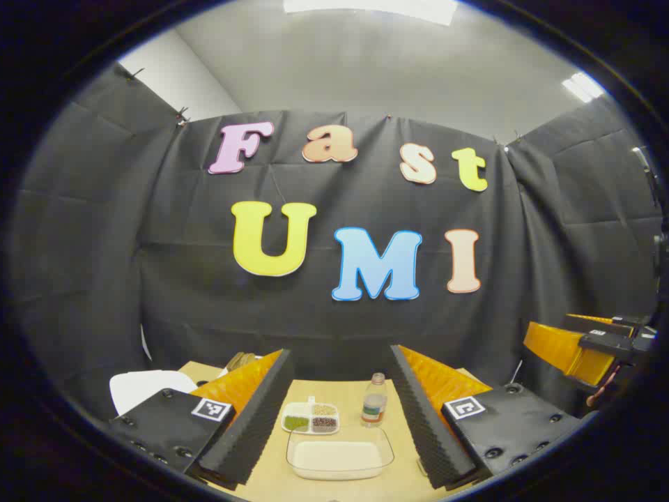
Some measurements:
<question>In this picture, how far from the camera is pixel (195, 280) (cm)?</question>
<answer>87</answer>
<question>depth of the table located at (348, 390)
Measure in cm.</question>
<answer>73</answer>
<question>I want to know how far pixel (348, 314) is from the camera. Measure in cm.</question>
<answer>91</answer>
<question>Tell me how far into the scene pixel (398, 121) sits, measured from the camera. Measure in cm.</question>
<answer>100</answer>
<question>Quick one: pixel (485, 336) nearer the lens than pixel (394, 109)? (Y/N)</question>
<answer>Y</answer>
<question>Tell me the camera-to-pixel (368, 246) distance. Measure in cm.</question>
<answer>94</answer>
